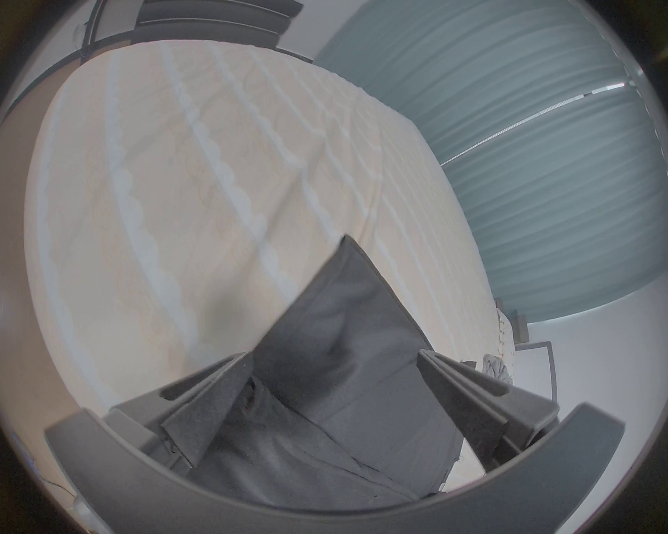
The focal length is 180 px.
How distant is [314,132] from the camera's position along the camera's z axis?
21.1 centimetres

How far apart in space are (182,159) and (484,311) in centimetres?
103.7

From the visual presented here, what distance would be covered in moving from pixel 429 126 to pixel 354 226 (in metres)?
1.512

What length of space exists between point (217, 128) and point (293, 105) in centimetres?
14.3

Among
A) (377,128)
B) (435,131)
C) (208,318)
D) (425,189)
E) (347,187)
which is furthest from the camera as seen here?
(435,131)

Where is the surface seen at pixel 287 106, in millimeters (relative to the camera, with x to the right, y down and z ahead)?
(-63, -228, 198)

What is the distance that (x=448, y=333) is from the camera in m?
0.322

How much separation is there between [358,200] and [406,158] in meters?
0.355

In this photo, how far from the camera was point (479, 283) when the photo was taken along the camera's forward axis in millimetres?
715

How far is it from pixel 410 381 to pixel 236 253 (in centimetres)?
24.0

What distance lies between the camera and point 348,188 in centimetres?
22.0

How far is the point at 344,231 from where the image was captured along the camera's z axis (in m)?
0.195

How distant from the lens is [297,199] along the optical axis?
0.166m

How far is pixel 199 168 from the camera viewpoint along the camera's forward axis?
11.2 centimetres

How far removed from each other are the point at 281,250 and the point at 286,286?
0.097ft

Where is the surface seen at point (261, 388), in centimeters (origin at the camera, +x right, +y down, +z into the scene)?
(-4.7, 8.0, 10.0)

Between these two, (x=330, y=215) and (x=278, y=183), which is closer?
(x=278, y=183)

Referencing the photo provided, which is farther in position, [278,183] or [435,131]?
[435,131]

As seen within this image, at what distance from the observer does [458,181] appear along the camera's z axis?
1.130 meters

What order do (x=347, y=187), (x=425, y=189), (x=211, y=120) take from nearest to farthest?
(x=211, y=120) → (x=347, y=187) → (x=425, y=189)

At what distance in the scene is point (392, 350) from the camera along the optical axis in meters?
0.183

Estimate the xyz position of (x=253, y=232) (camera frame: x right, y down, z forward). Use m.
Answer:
(-0.060, -0.026, 0.129)

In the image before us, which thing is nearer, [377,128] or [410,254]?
[410,254]
